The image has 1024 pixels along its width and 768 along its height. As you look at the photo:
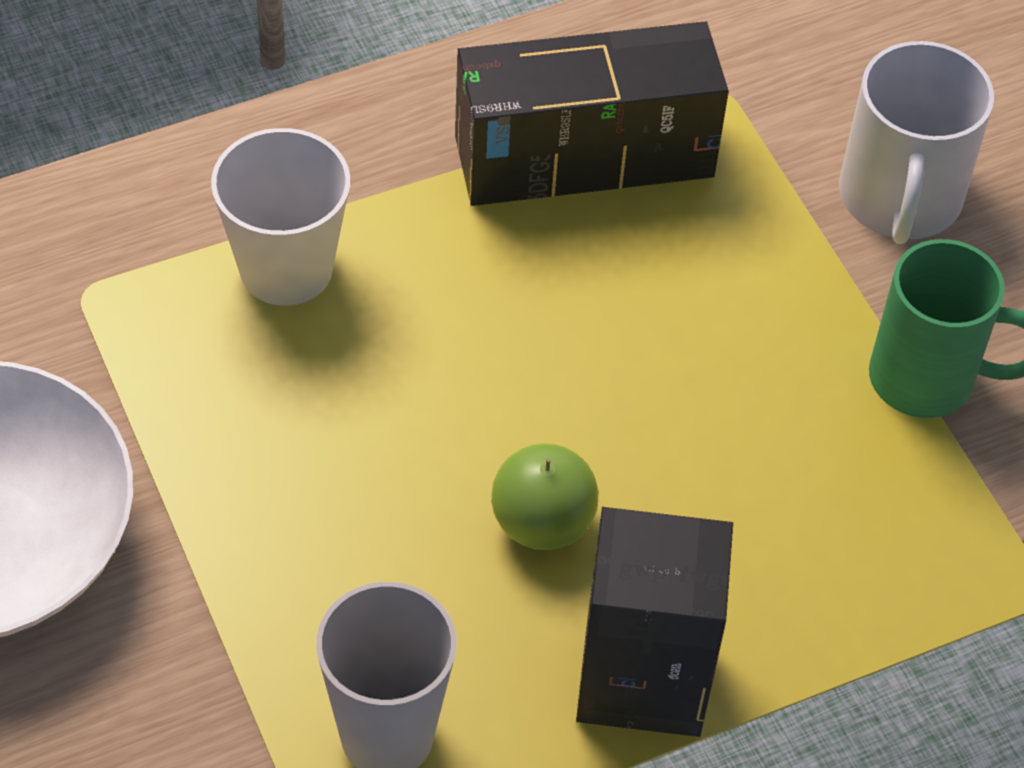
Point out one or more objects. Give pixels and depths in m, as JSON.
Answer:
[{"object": "cup", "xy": [282, 199], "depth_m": 1.574}, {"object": "mug", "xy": [907, 165], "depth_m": 1.562}]

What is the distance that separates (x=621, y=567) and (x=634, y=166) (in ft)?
1.30

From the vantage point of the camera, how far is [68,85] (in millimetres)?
2660

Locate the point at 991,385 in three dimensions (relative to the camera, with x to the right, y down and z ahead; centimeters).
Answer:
(30.7, 0.1, 155.4)

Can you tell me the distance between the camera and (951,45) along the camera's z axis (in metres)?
1.72

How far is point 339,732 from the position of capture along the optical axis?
4.452 feet

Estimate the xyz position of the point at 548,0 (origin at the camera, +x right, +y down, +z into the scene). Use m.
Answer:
(0.041, -0.436, 2.763)

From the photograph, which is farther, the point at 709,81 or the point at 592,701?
the point at 709,81

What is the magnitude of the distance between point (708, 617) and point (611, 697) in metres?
0.11

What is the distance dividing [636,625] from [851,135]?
44.6 centimetres

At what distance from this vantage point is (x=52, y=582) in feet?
4.70

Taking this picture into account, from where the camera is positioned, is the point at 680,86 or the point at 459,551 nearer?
the point at 459,551

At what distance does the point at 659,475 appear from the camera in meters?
1.50

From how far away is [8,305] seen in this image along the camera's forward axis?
1.56 m

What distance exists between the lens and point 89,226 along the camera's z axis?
160.0cm

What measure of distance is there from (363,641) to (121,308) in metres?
0.33

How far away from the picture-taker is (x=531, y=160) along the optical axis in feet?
5.22
